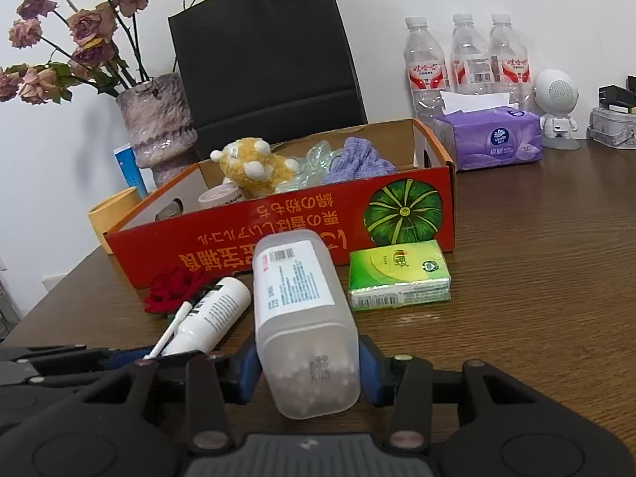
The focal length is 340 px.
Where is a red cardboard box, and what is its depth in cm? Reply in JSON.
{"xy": [216, 239], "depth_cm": 27.4}
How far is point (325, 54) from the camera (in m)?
0.380
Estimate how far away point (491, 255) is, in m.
0.231
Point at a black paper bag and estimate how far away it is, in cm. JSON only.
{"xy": [265, 63], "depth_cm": 40.1}
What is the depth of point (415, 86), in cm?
44.0
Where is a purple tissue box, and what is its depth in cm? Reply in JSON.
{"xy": [502, 136], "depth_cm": 35.3}
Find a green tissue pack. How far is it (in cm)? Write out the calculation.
Pixel: (395, 276)
Opposite edges: (349, 282), (447, 269)
Size in the image = √((447 - 349)² + (282 - 269)²) = 99 px
True size ≈ 6.5 cm
Depth = focal length · true size / size in the image = 340 · 6.5 / 99 = 22.3 cm
